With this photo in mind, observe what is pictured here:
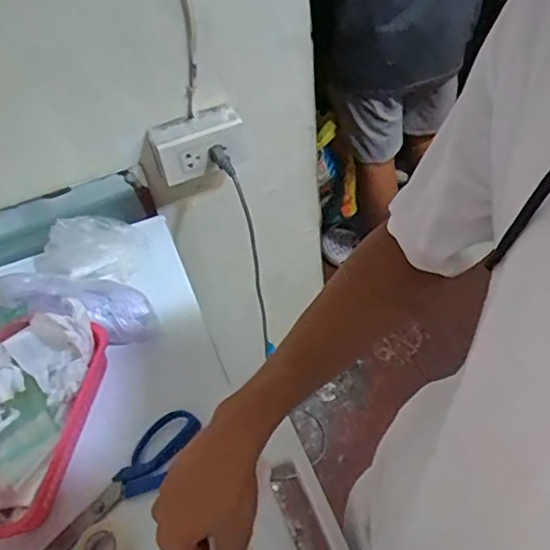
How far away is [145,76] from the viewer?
0.841 m

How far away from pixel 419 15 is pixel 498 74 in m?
0.930

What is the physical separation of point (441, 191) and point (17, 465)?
477 mm

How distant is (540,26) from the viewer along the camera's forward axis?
254 mm

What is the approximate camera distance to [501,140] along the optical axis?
0.302m

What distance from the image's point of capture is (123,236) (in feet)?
2.424

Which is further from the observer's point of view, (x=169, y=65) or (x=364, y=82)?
(x=364, y=82)

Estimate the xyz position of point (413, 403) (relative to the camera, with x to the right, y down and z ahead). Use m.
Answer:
(0.131, 0.121, 0.518)

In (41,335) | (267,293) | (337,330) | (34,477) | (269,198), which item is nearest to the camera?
(337,330)

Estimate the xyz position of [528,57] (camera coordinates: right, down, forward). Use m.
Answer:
(0.122, -0.105, 0.261)

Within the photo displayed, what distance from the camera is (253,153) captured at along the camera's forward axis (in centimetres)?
81.8

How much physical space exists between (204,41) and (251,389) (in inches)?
18.01

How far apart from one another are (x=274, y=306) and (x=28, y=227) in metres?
0.490

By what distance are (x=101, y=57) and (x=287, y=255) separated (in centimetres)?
47.9

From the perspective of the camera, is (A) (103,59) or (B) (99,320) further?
(A) (103,59)

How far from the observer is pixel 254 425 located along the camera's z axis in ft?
1.366

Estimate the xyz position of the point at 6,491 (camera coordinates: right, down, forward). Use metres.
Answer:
(-0.259, 0.210, 0.545)

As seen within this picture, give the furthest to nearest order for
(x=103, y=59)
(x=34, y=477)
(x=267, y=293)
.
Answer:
(x=267, y=293) > (x=103, y=59) > (x=34, y=477)

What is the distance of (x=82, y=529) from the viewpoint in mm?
538

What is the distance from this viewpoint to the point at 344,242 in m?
1.749

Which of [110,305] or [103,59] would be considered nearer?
[110,305]

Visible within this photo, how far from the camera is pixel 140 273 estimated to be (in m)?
0.747

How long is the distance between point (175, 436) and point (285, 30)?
1.721 ft
